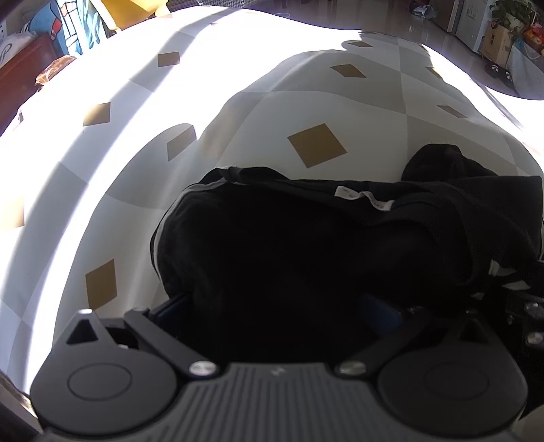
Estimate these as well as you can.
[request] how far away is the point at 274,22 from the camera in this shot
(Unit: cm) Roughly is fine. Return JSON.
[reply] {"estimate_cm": 51}
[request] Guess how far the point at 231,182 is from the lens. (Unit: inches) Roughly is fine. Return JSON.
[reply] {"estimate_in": 6}
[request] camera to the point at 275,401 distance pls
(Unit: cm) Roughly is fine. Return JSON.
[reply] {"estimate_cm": 5}
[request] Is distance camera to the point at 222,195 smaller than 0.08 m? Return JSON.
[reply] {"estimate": false}
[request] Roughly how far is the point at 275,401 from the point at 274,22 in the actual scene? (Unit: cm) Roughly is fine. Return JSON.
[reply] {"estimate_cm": 77}
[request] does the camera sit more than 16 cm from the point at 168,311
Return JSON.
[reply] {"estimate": false}
